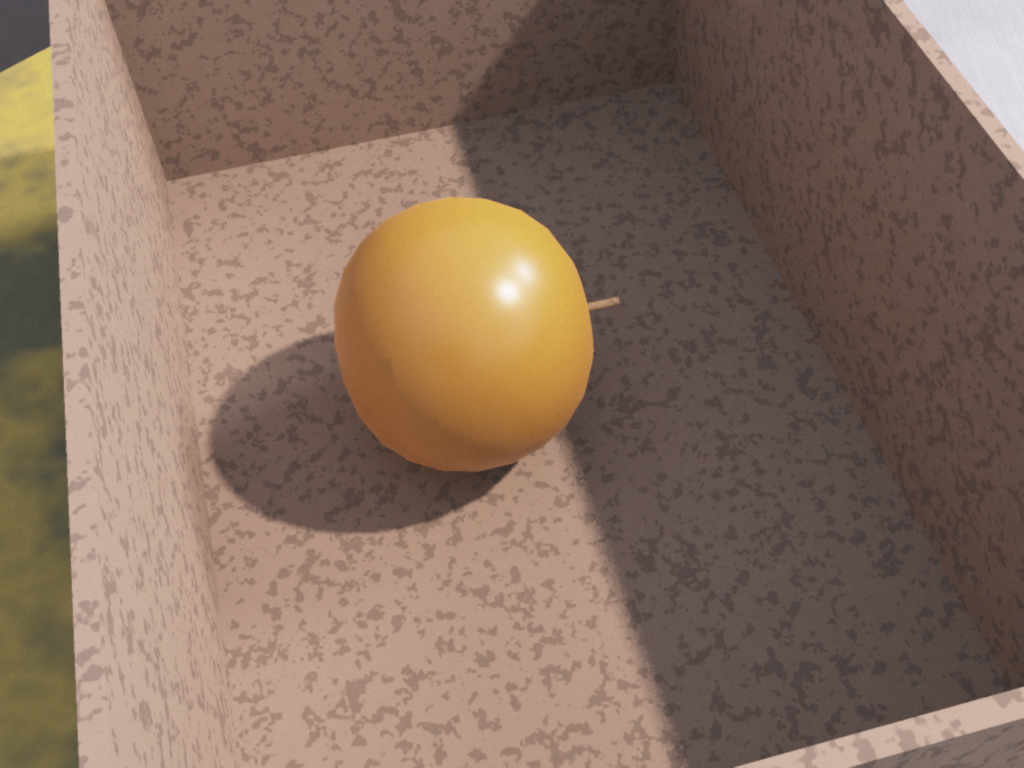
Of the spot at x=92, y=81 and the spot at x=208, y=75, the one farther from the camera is the spot at x=208, y=75.
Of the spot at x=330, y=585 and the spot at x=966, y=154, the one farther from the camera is the spot at x=330, y=585.
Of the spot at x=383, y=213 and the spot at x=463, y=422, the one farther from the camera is the spot at x=383, y=213.
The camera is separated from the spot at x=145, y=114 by 40.7 cm.
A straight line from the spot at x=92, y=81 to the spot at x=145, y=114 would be 9.8 cm long.
